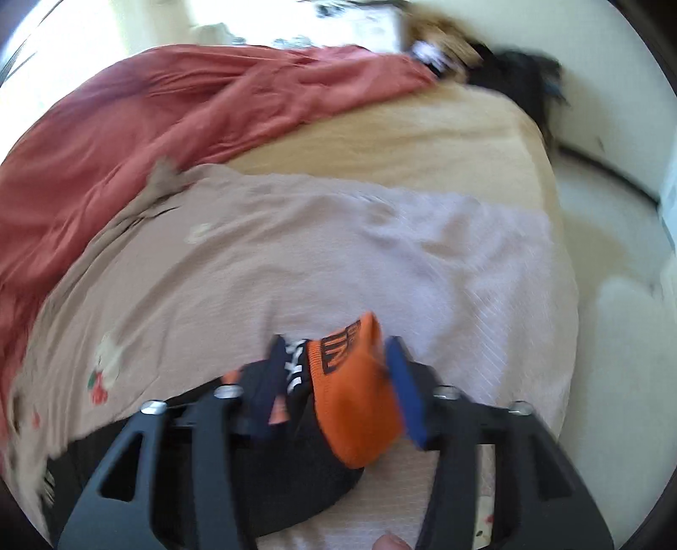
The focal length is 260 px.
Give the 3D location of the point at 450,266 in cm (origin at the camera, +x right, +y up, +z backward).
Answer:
(8.8, 0.9, -18.5)

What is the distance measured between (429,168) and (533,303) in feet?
0.682

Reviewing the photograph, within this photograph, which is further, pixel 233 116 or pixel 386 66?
pixel 386 66

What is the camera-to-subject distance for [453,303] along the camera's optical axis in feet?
0.554

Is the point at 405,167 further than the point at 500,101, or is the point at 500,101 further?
the point at 500,101

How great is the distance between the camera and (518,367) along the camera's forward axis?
132 mm

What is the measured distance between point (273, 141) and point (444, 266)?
16.68 inches

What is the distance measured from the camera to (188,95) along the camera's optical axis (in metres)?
0.464

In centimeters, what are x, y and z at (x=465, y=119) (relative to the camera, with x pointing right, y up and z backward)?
(24.2, 29.9, -37.5)

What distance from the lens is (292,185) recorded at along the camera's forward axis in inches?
11.72

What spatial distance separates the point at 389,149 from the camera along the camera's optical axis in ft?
1.091

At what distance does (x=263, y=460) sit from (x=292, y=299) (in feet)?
0.404

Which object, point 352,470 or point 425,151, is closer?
point 352,470

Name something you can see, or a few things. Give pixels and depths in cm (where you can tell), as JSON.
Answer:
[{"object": "orange cuff", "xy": [360, 389], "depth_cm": 10.7}, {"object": "crumpled salmon-red quilt", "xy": [126, 140]}]

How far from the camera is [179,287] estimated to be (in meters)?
0.239

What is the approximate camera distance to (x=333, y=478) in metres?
0.114

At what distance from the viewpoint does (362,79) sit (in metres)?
0.470

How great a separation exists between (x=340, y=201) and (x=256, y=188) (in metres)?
0.128
